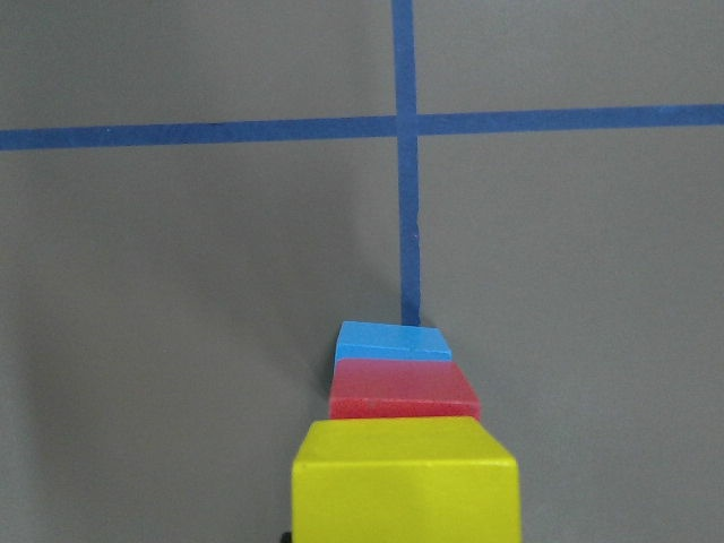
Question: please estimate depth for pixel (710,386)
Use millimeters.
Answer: Depth: 268 millimeters.

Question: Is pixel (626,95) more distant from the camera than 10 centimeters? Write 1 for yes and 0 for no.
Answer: 1

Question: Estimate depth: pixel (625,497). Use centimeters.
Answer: Looks like 27.5 centimeters.

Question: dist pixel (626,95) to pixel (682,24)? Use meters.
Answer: The distance is about 0.042 meters.

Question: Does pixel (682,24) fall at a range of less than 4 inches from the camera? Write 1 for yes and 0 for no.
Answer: 0

